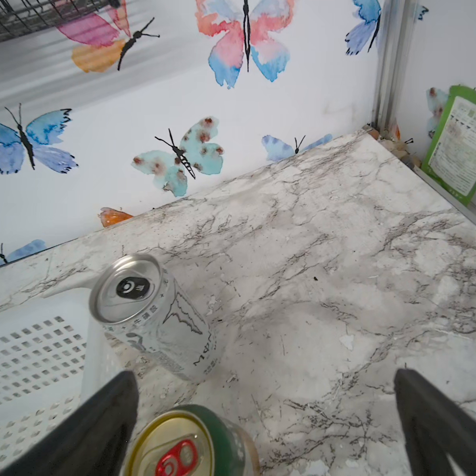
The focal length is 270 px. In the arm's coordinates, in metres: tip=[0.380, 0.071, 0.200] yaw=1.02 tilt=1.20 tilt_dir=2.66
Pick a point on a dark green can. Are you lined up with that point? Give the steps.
Dark green can: at (181, 446)
Where the gripper would land if lowered straight down: (300, 451)
Error right in the image ≈ -0.061 m
Error up in the image ≈ -0.007 m
Image right, in the arm's axes = (cos(yaw), sin(yaw)) = (cos(1.02), sin(1.02)) = (0.523, 0.852)
Image up, in the arm's axes = (-sin(yaw), cos(yaw)) = (-0.852, 0.523)
Move = error right · image right + error up · image up = -0.061 · (0.523, 0.852) + (-0.007) · (-0.852, 0.523) = (-0.026, -0.056) m
Goal = tip + move = (0.380, 0.071) + (-0.026, -0.056) = (0.354, 0.015) m
Distance to move = √((-0.026)² + (-0.056)²) = 0.062 m
Lined up (within 0.02 m)? 0.062 ≥ 0.02, so no
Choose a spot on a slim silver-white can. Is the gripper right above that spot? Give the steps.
Slim silver-white can: at (152, 318)
Where the gripper would land if lowered straight down: (300, 451)
Error right in the image ≈ -0.087 m
Error up in the image ≈ 0.058 m
Image right, in the arm's axes = (cos(yaw), sin(yaw)) = (cos(1.02), sin(1.02)) = (0.523, 0.852)
Image up, in the arm's axes = (-sin(yaw), cos(yaw)) = (-0.852, 0.523)
Move = error right · image right + error up · image up = -0.087 · (0.523, 0.852) + 0.058 · (-0.852, 0.523) = (-0.095, -0.044) m
Goal = tip + move = (0.380, 0.071) + (-0.095, -0.044) = (0.285, 0.027) m
Distance to move = √((-0.095)² + (-0.044)²) = 0.105 m
Lined up (within 0.02 m)? 0.105 ≥ 0.02, so no
